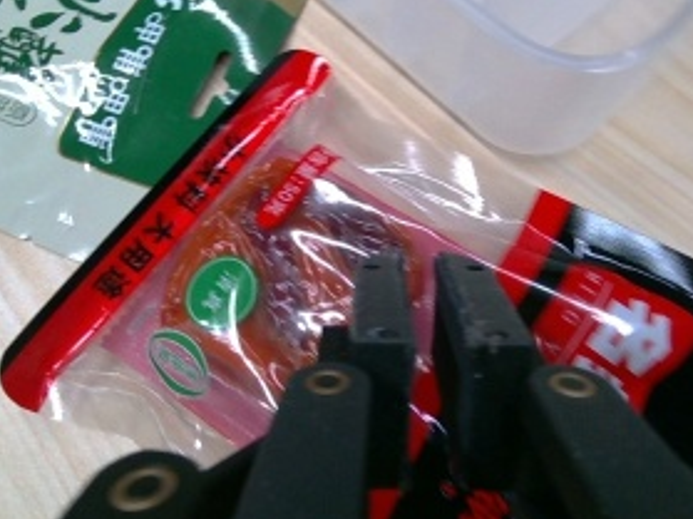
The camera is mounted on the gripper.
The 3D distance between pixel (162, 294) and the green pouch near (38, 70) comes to 9 centimetres.
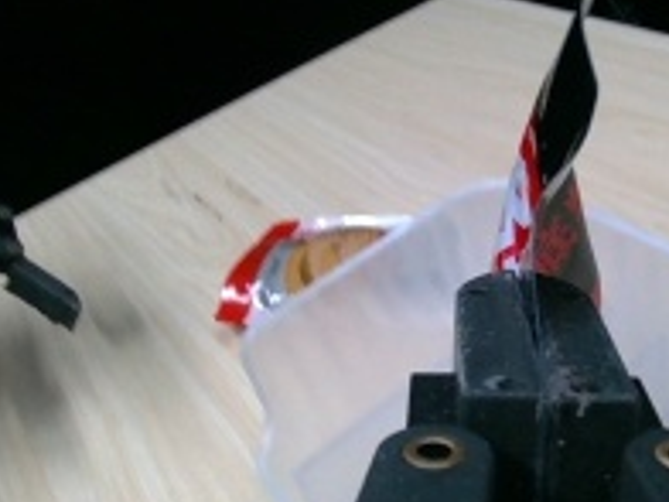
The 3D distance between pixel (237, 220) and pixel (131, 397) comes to 15 centimetres.
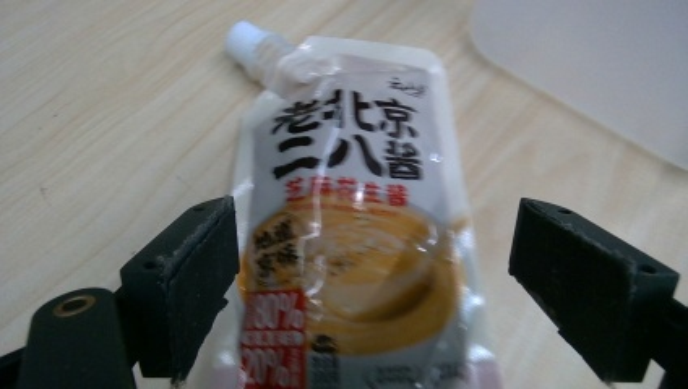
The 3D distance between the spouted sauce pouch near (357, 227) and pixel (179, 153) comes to 8 centimetres.
